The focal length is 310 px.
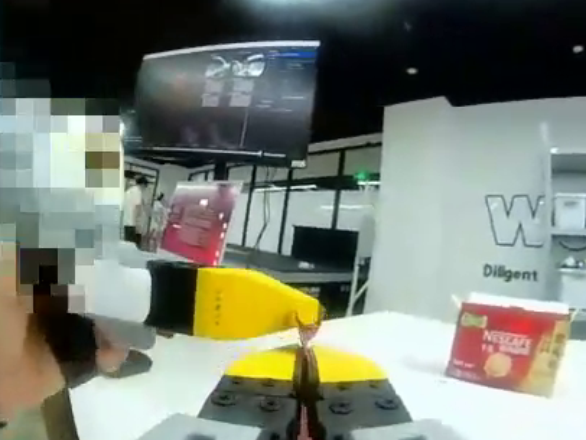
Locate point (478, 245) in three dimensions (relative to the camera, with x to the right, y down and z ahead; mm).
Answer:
(1668, 256, 2387)

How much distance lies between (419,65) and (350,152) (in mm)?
2012

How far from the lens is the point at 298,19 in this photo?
6.532 ft

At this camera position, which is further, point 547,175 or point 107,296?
point 547,175

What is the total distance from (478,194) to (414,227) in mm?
694

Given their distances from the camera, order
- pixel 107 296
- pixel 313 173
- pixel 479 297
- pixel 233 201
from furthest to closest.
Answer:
1. pixel 313 173
2. pixel 233 201
3. pixel 479 297
4. pixel 107 296

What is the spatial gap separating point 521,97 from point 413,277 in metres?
2.090

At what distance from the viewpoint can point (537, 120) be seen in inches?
80.36

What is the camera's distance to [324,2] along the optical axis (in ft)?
5.779

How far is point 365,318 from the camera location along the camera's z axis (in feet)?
3.539

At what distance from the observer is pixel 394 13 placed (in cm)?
174.0

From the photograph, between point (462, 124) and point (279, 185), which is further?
point (279, 185)

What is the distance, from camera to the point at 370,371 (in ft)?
0.289

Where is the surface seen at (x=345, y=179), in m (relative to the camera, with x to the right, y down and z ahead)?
(0.736, -0.562, 4.198)

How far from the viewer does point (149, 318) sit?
0.331 ft

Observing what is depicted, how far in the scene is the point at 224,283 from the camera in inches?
4.21

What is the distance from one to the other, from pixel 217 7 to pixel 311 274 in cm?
231.1

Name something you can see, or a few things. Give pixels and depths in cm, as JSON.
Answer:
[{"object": "big screen", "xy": [227, 100], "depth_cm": 75.0}]
